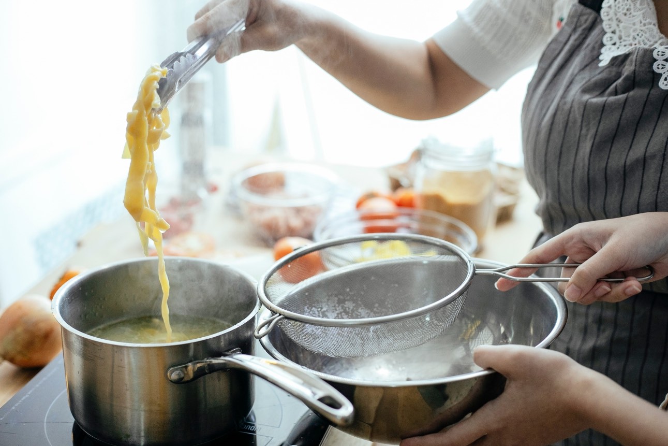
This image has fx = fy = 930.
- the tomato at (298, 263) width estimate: 5.3 cm
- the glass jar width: 12.9 cm
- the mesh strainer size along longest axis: 40.8 cm
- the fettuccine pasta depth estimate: 87.5 cm
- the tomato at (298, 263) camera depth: 98.5 cm
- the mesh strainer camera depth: 100.3 cm
